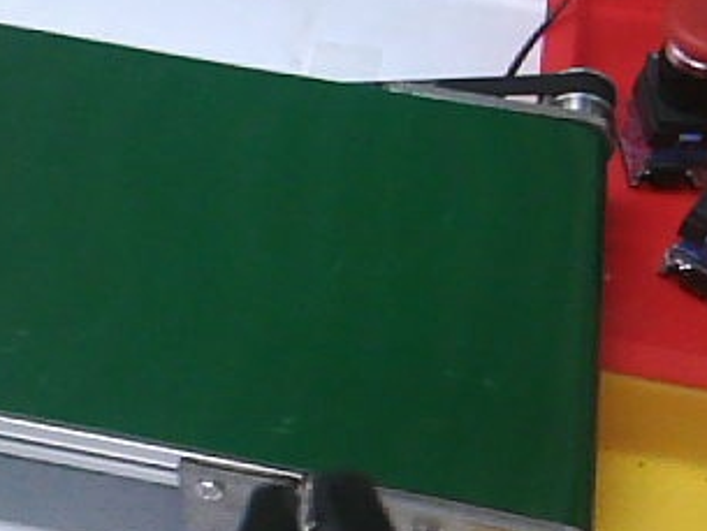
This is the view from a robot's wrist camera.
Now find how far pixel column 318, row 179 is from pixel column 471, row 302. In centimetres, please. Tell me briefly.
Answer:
The 3D distance between pixel column 471, row 302 and pixel column 318, row 179 comes to 6.5 cm.
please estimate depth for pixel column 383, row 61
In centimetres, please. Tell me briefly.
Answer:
The camera is separated from pixel column 383, row 61 by 50.3 cm.
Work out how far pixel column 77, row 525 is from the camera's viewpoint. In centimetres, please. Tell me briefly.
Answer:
Measured from the camera, pixel column 77, row 525 is 36.3 cm away.
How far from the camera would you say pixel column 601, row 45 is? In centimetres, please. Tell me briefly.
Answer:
The range from the camera to pixel column 601, row 45 is 51.8 cm.
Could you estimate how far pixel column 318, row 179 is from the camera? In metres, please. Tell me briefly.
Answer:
Pixel column 318, row 179 lies at roughly 0.365 m from the camera.
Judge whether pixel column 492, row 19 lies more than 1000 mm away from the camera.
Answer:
No.
